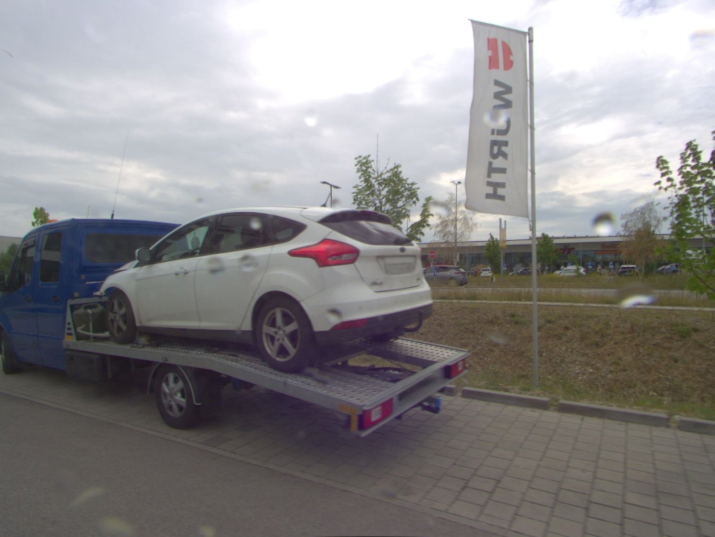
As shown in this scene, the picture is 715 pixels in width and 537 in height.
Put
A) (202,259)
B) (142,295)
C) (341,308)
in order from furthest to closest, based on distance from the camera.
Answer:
(142,295) → (202,259) → (341,308)

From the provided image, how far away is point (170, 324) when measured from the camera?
15.3 ft

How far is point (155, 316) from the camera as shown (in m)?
4.80

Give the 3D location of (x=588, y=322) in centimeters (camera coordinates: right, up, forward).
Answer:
(606, -135, 1135)

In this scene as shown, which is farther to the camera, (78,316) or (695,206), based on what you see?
(695,206)

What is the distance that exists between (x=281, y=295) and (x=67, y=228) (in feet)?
12.5

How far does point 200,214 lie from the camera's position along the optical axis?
458 centimetres

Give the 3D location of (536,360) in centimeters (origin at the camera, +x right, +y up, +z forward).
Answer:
(448, -220, 1087)

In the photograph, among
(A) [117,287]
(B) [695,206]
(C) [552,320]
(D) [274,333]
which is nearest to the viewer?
(D) [274,333]

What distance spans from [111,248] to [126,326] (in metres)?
1.67

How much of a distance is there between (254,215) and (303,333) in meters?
1.21

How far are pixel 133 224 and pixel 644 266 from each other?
3633cm

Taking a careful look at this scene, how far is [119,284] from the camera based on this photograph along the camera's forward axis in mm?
5148

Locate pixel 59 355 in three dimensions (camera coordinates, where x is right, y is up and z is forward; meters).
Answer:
(-4.00, -1.13, 5.96)

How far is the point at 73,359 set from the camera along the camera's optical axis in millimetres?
5521

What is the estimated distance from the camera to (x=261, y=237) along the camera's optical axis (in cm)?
390

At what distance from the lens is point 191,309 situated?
444cm

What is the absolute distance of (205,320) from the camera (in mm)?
4337

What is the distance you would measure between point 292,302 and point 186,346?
1.82m

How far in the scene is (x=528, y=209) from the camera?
32.0 feet

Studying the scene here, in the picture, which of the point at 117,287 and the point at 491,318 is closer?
the point at 117,287

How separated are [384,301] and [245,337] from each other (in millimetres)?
1345

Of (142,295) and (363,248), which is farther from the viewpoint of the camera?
(142,295)
